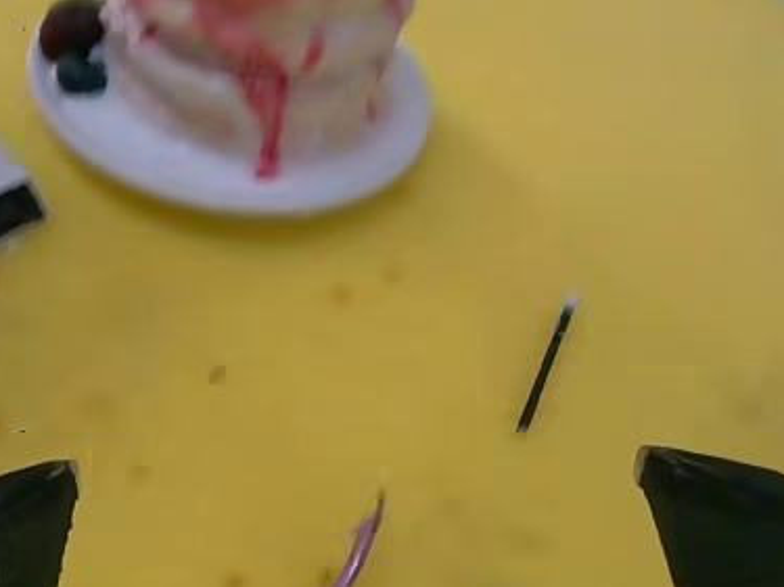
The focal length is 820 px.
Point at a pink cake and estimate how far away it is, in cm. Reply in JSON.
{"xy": [258, 11], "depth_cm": 19.5}
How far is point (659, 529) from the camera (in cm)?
10.0
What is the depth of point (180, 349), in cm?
20.2
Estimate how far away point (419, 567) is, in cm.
17.9
